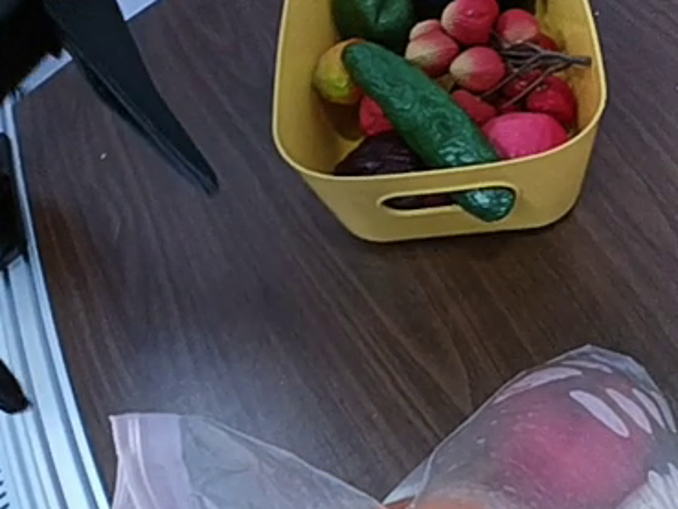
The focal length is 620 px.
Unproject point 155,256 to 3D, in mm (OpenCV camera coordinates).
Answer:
(-158, 0, 523)

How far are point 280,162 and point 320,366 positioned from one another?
0.187 metres

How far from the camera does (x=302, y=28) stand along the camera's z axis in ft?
1.530

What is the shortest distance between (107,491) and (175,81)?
15.97 inches

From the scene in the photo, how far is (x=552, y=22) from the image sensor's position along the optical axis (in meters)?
0.487

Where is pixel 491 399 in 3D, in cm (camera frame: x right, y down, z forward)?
(9.7, 9.2, 38.0)

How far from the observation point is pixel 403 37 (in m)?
0.504

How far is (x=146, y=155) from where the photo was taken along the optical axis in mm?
583

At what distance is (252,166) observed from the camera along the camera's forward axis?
1.757 ft

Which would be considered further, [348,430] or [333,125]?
[333,125]

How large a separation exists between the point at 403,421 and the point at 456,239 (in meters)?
0.138

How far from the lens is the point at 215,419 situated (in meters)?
0.438

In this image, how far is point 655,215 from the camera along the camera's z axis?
412 millimetres

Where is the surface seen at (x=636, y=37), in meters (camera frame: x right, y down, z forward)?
(0.259, -0.197, 0.488)

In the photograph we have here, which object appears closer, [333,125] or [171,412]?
[171,412]

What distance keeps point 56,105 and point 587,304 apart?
0.611 metres

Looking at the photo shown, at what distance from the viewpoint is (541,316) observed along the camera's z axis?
0.405 meters

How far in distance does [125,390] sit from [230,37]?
37.4 cm

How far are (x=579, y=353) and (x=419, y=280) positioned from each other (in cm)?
12.4

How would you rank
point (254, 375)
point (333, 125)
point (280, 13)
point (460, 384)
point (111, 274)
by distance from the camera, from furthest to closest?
point (280, 13) → point (111, 274) → point (333, 125) → point (254, 375) → point (460, 384)

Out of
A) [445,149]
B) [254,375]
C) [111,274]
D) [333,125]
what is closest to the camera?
[445,149]

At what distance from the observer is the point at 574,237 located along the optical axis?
0.423 metres

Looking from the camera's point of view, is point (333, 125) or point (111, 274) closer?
point (333, 125)
